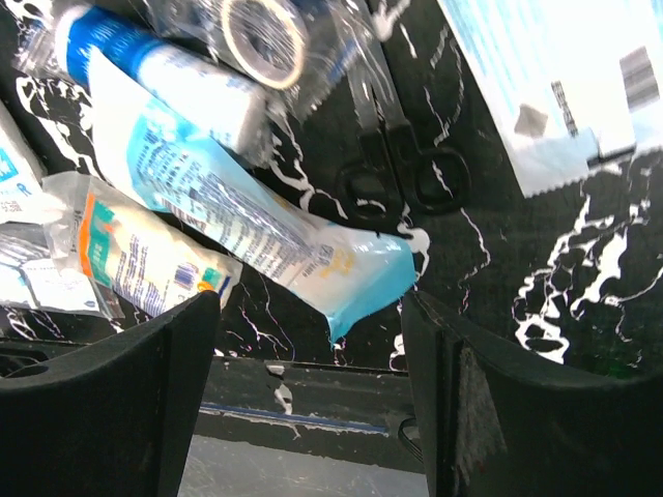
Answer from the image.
State how much farther from the camera pixel 568,335 is than pixel 467,172. 3.5 cm
How far is the blue-and-white sachet at 249,211 located from pixel 33,180? 15.6 cm
Camera distance of the blue-and-white sachet at 249,211? 16.8 cm
how far away is pixel 319,239 from pixel 354,76 6.9 cm
Say the depth of pixel 135,233. 22.9 cm
